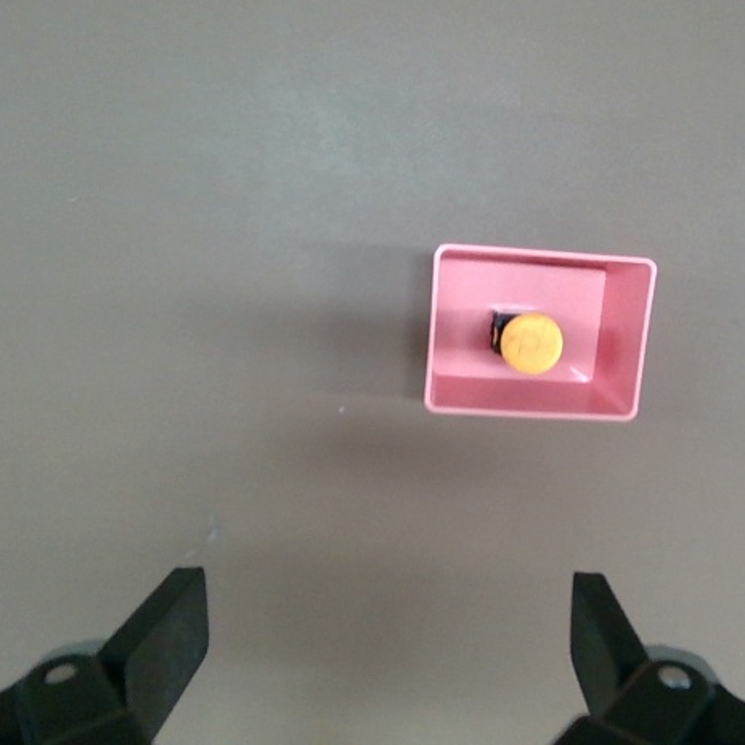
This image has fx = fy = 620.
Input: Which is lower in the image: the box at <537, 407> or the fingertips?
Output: the fingertips
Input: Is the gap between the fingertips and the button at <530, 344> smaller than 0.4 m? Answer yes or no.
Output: yes
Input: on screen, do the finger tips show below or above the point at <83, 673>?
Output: above
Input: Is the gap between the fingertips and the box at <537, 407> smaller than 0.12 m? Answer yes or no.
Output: no
